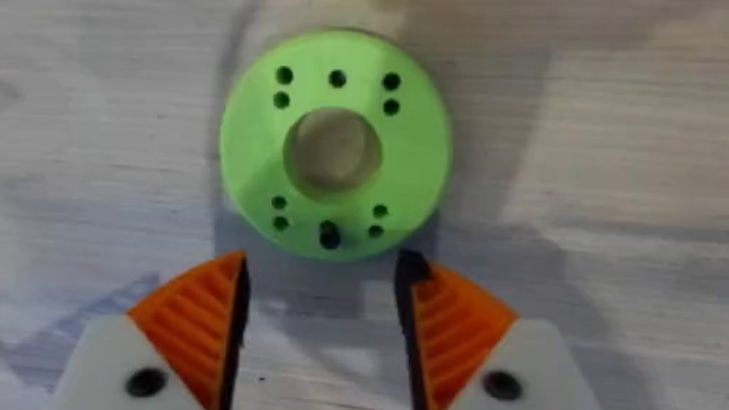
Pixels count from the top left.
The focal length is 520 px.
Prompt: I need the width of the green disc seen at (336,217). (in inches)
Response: Probably around 3.4 in.

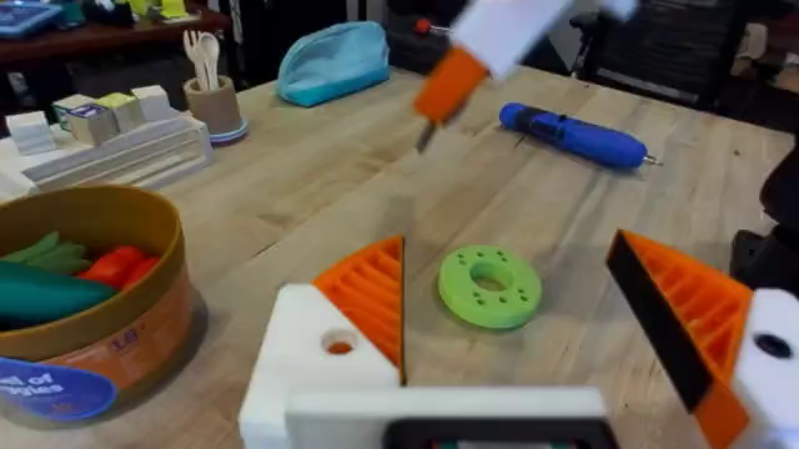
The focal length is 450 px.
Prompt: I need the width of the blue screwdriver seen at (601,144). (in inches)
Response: Probably around 1.6 in.

